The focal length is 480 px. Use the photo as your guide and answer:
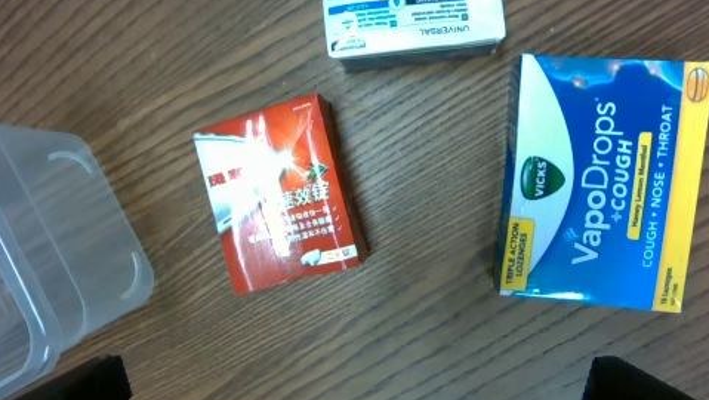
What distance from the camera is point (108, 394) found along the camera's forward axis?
8.8 cm

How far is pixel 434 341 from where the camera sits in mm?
262

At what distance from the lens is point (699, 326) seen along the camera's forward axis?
0.783 feet

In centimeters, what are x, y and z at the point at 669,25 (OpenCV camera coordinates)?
(15.1, -8.3, 23.1)

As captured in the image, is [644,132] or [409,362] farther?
[409,362]

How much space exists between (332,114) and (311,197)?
53 mm

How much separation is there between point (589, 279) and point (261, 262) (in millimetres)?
157

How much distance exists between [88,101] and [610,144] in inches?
11.24

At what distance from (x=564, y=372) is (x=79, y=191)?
0.903 ft

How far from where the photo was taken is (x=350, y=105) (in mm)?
260

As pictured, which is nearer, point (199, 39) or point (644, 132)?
point (644, 132)

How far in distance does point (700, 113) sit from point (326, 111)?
6.62 inches

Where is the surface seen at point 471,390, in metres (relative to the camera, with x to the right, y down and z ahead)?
(0.064, 0.104, 0.261)

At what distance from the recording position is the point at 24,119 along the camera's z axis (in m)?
0.294

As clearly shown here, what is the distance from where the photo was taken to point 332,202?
0.232 m

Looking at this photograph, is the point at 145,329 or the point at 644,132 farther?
the point at 145,329

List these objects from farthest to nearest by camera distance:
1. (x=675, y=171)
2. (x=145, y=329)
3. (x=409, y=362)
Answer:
(x=145, y=329)
(x=409, y=362)
(x=675, y=171)

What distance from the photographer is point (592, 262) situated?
21.8 cm

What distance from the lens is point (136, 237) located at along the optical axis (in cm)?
28.3

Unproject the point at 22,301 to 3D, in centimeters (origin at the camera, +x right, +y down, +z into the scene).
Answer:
(-13.1, 4.0, 18.6)

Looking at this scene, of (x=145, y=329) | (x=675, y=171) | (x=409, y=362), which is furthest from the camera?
(x=145, y=329)

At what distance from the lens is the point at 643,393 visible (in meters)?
0.076

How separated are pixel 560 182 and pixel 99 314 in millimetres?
225
